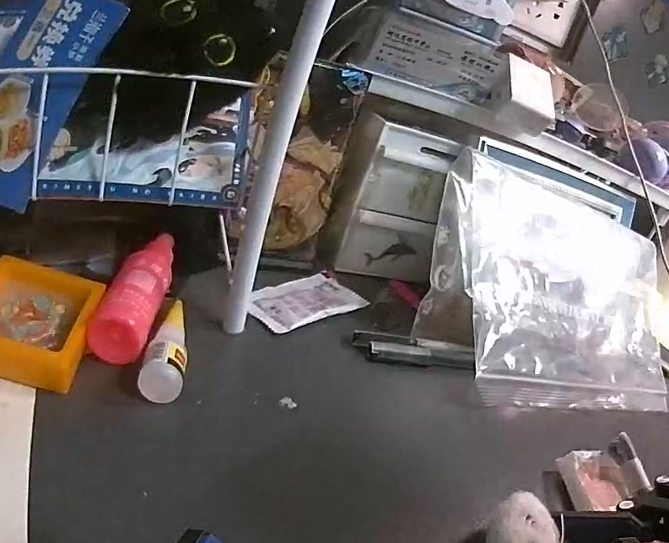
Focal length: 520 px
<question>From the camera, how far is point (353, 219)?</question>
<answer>Depth: 39.1 cm.</answer>
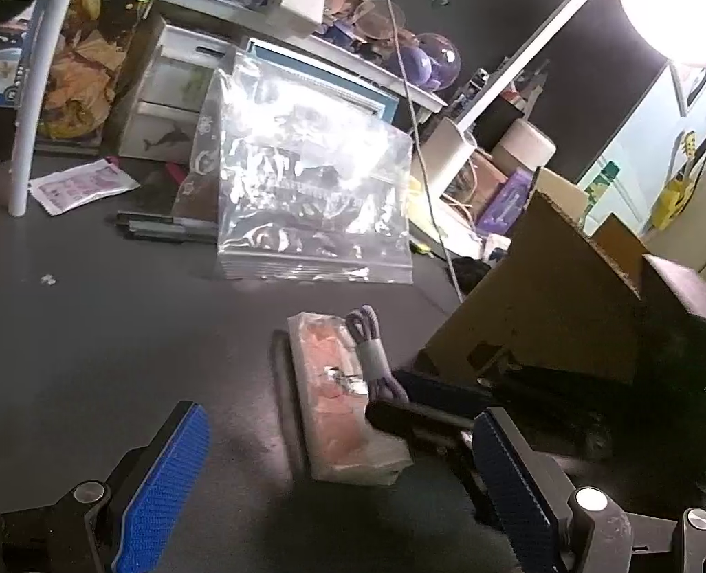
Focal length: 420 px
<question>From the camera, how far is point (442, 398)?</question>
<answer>Depth: 20.2 cm.</answer>
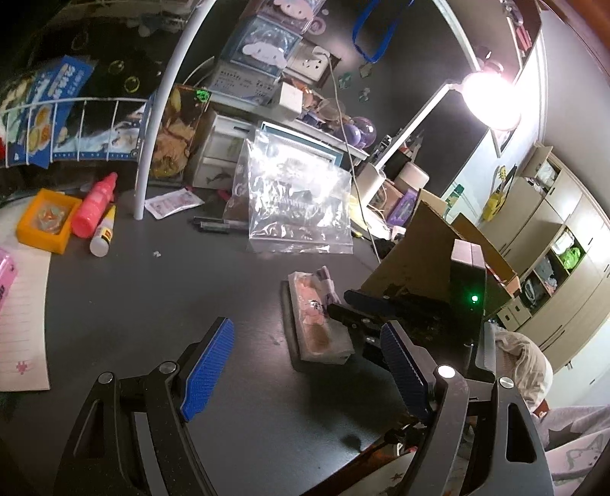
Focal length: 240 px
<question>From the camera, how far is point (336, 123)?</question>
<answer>Depth: 41.9 cm.</answer>
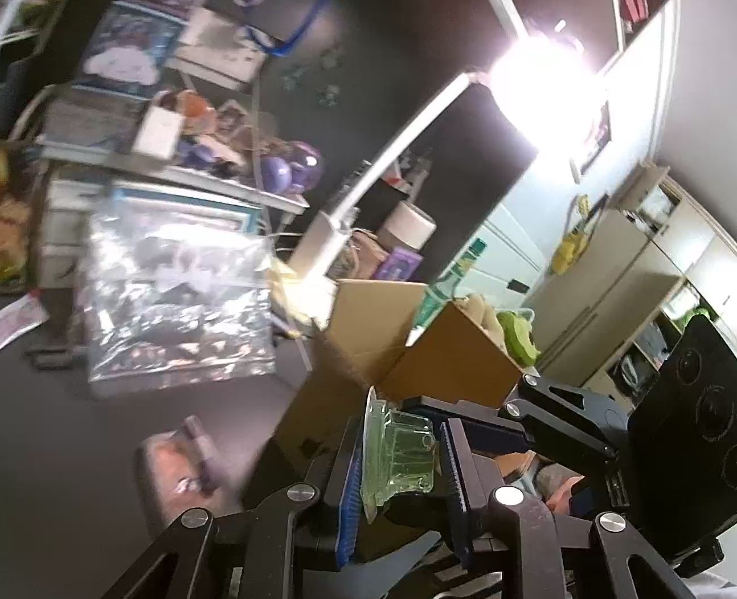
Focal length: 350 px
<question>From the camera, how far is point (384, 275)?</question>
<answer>Depth: 67.1 cm.</answer>
